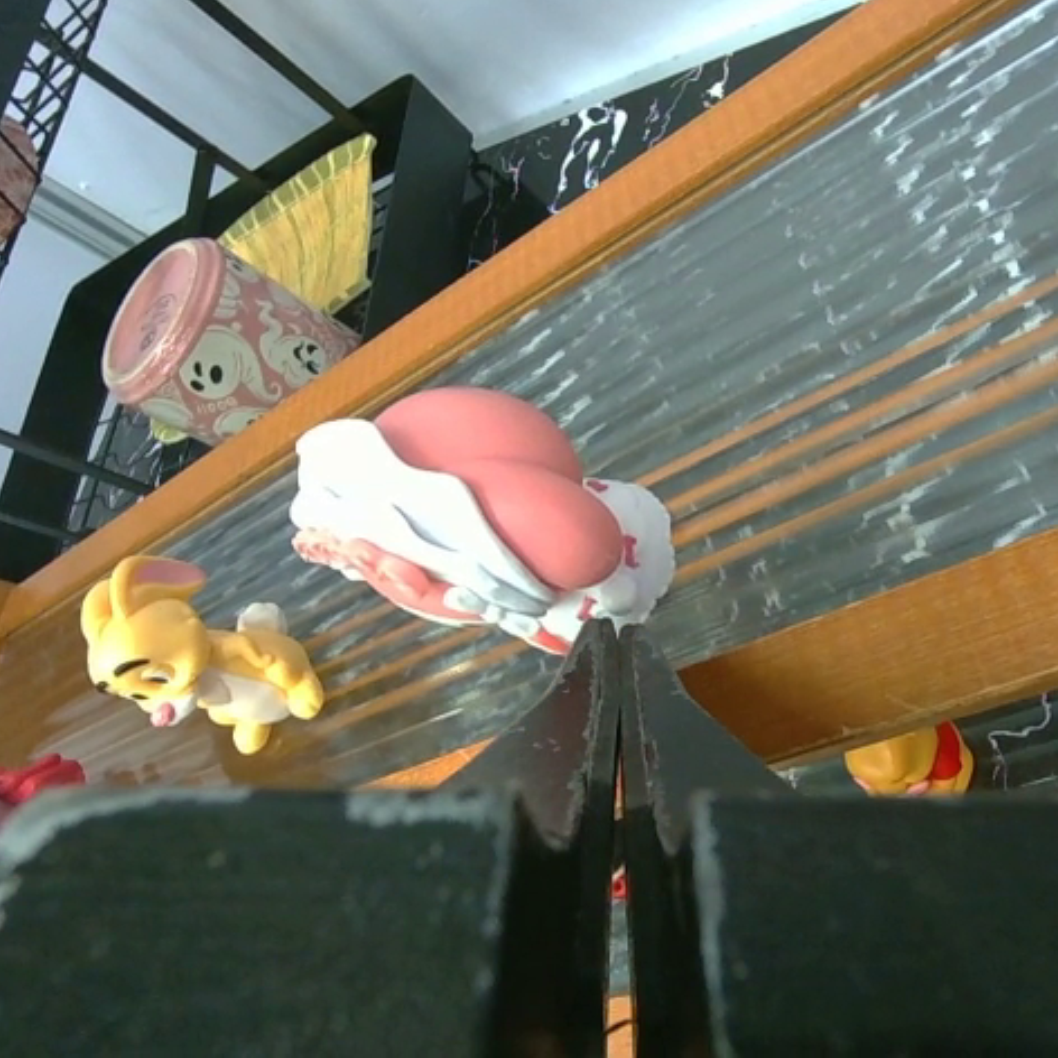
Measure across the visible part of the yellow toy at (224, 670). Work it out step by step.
Actual size ≈ 5.5 cm
Edge pixels: (83, 601), (314, 714)
Size in pixels = sqrt((314 - 83)^2 + (714 - 601)^2) = 257 px
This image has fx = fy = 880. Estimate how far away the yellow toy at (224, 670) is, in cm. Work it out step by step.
Distance from the camera = focal length * actual size / size in pixels = 880 * 5.5 / 257 = 18.8 cm
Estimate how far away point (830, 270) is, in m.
0.17
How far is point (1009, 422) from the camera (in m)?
0.14
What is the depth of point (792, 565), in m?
0.15
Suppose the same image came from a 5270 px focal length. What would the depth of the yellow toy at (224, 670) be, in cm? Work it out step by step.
Distance from the camera = focal length * actual size / size in pixels = 5270 * 5.5 / 257 = 112.8 cm
